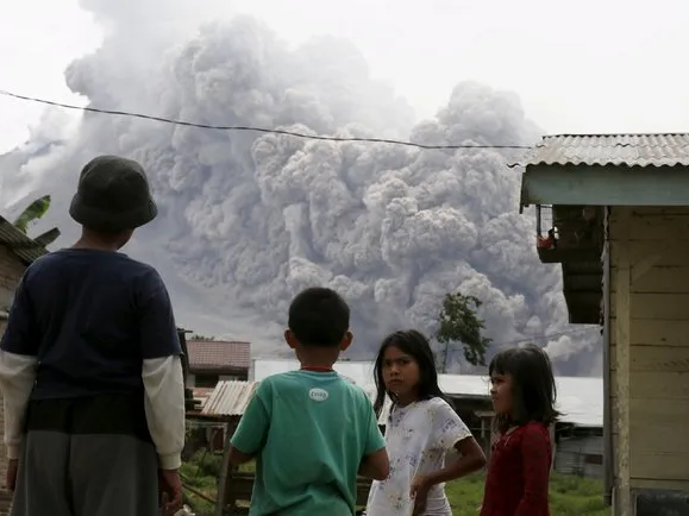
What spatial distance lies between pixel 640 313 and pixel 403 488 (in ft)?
14.6

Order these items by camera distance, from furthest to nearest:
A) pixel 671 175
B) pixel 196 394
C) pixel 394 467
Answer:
pixel 196 394, pixel 671 175, pixel 394 467

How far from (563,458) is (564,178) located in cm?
2793

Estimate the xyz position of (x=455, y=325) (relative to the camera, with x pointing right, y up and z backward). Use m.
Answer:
(5.93, -3.60, -55.48)

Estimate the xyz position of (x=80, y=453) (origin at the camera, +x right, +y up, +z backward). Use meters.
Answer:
(-0.70, -0.52, -2.73)

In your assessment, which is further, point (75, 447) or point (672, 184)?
point (672, 184)

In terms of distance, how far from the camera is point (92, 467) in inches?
108

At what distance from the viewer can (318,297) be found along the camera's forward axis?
300 centimetres

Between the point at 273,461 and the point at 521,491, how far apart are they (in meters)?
1.11

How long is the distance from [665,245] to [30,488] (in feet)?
17.3

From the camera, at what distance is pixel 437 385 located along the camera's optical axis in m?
3.97

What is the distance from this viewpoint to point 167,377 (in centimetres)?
277

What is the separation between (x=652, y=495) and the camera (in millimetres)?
6885

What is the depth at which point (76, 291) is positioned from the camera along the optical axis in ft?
9.38

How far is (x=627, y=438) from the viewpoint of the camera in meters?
6.70

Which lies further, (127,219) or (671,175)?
(671,175)

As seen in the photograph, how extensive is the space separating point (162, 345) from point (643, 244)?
542cm

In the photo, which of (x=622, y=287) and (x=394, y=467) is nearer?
(x=394, y=467)

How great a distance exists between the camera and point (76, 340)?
2.80m

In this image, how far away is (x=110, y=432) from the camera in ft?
9.00

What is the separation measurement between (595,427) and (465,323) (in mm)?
22950

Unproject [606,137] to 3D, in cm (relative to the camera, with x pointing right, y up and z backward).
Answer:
(231, 106, -913)

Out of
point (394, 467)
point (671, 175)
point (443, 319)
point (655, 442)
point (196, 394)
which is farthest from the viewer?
point (443, 319)
